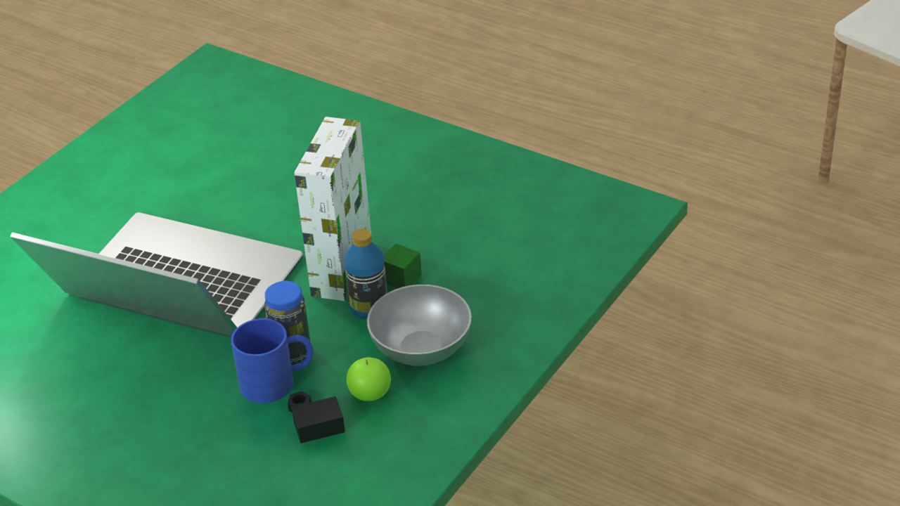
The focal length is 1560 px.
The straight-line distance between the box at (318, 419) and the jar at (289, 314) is 18 cm.
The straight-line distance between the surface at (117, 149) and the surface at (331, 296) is 62 cm.
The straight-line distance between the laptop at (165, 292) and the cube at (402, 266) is 39 cm.
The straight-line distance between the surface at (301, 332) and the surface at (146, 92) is 87 cm.
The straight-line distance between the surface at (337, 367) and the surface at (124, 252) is 48 cm.
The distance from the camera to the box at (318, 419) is 231 cm.
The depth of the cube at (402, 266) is 255 cm.
